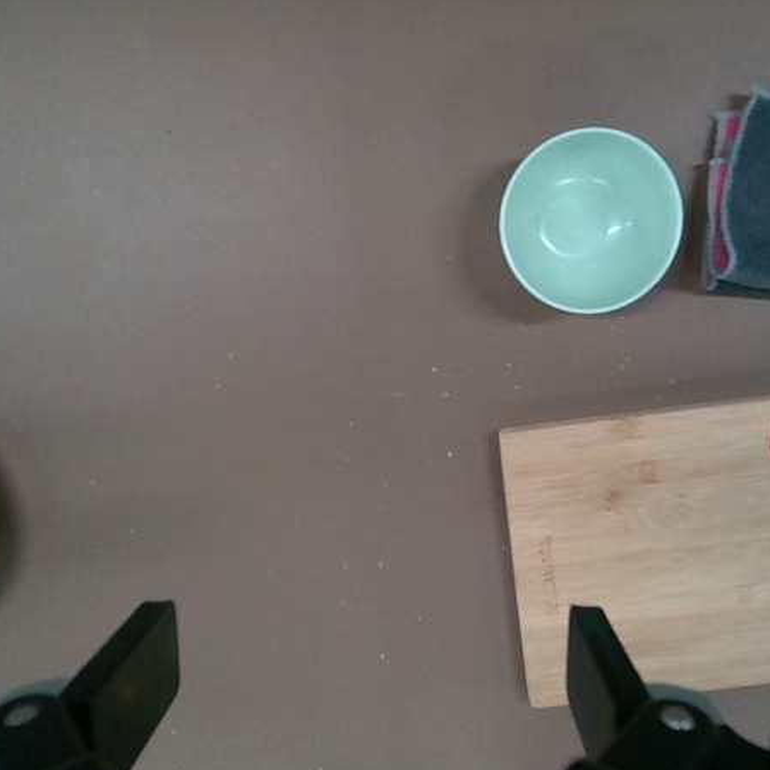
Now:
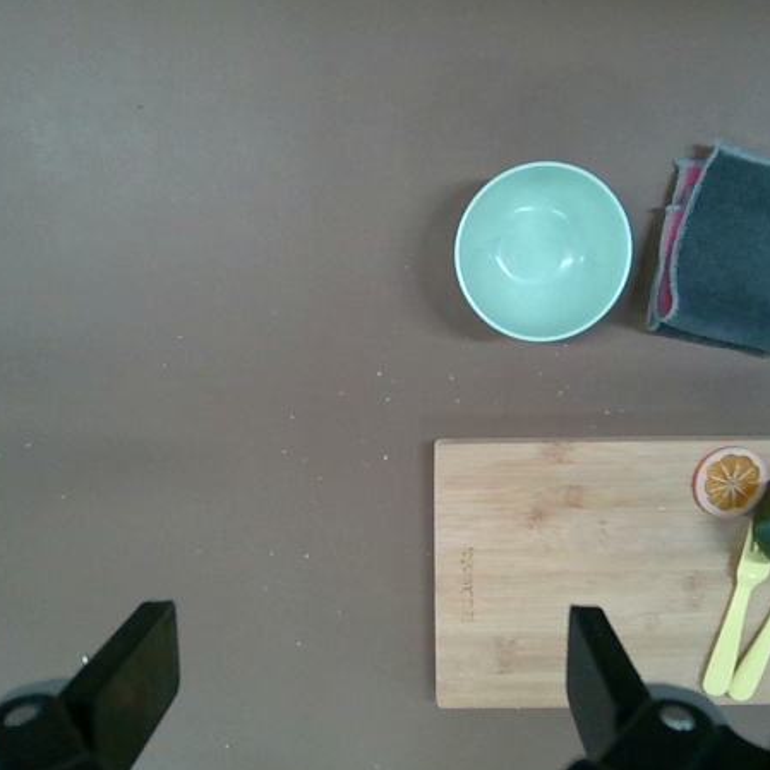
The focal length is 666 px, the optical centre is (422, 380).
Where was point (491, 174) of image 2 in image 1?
[527, 149]
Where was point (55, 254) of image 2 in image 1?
[100, 288]
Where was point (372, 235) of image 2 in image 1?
[412, 229]
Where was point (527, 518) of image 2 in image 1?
[603, 500]
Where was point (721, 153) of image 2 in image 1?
[760, 99]
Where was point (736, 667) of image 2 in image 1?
out of view
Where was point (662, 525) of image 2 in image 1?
[745, 491]
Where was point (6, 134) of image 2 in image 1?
[42, 176]
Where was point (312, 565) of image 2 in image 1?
[387, 572]
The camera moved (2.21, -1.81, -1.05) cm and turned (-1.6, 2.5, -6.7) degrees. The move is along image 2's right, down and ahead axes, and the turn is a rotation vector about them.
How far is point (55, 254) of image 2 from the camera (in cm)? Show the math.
In image 1: (100, 288)
Lens distortion: small
With the camera's turn undone = (100, 288) rotated by (1.6, -2.5, 6.7) degrees = (76, 227)
Parallax in y = 227 − 254 = -27 px
Pixels from centre = 227 − 380 = -153 px
Depth = (focal length × move down − pixels from centre × move ahead) ÷ parallax = (666 × (-1.81) − (-153) × (-1.05)) ÷ (-27) = (-1205.46 − 160.65) ÷ (-27) = -1366.11 ÷ (-27) = 50.6 cm
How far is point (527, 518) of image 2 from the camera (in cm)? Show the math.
In image 1: (603, 500)
Lens distortion: small
With the camera's turn undone = (603, 500) rotated by (1.6, -2.5, 6.7) degrees = (558, 498)
Parallax in x = 558 − 527 = 31 px
Pixels from centre = 558 − 422 = 136 px
Depth = (focal length × move right − pixels from centre × move ahead) ÷ parallax = (666 × 2.21 − 136 × (-1.05)) ÷ 31 = (1471.86 − (-142.8)) ÷ 31 = 1614.66 ÷ 31 = 52.1 cm
